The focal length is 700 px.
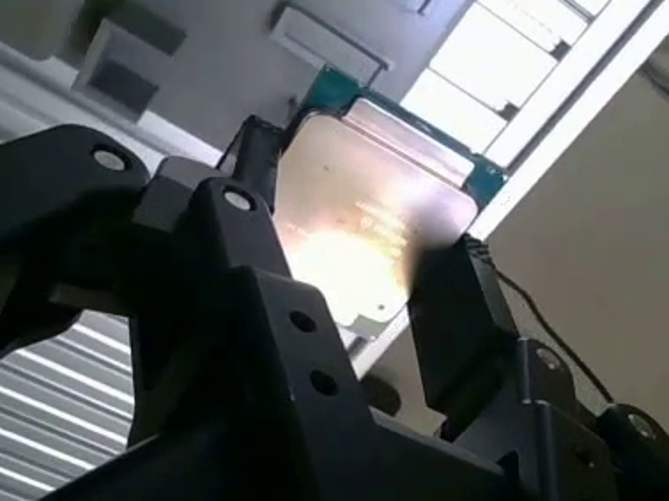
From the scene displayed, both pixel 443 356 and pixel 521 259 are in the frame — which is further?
pixel 521 259

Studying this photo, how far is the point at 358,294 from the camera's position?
15.5 cm

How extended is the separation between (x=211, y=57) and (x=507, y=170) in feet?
0.56

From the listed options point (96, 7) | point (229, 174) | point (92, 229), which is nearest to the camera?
point (92, 229)

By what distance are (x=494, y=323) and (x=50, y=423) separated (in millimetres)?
446

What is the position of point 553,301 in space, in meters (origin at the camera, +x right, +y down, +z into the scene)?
(0.449, 0.105, 1.437)

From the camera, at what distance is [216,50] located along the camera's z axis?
342 mm

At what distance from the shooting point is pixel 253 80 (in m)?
0.35

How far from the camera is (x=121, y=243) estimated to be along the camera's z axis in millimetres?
101

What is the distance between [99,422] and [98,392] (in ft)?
0.09

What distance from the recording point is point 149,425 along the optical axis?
3.66 inches

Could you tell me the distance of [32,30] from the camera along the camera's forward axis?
0.653 feet

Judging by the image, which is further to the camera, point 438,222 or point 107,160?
point 438,222

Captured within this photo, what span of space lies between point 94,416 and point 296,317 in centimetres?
44.6

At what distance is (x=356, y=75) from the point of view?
338mm

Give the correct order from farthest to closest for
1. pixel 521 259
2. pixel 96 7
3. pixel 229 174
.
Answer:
pixel 521 259 → pixel 96 7 → pixel 229 174

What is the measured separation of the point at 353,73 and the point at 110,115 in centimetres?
13.2

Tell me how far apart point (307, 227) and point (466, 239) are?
1.34 inches

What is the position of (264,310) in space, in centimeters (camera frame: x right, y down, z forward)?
(-0.8, 0.7, 8.4)

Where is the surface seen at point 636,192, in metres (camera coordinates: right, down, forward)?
(0.562, -0.109, 1.294)

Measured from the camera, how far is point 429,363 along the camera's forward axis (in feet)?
0.46

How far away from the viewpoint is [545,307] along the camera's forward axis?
1.45 meters

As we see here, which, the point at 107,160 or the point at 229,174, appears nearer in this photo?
the point at 107,160
